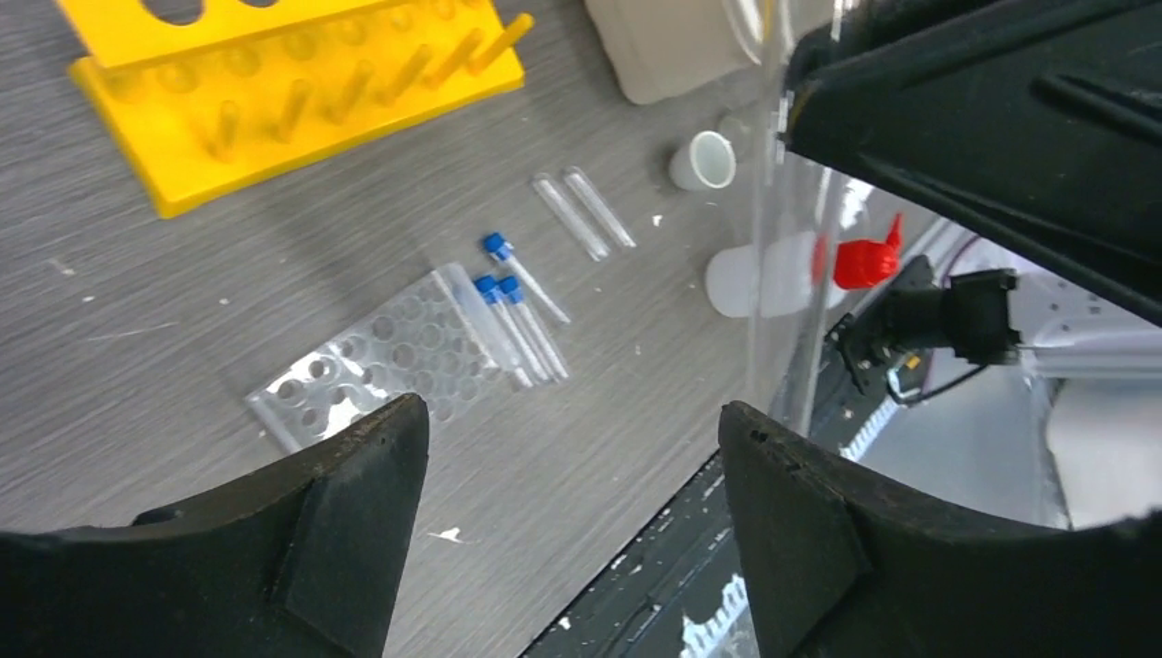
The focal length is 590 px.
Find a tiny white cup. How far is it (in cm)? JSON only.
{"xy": [703, 165], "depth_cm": 47.0}
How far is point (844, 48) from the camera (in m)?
0.111
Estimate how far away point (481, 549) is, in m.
0.382
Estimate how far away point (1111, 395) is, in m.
0.826
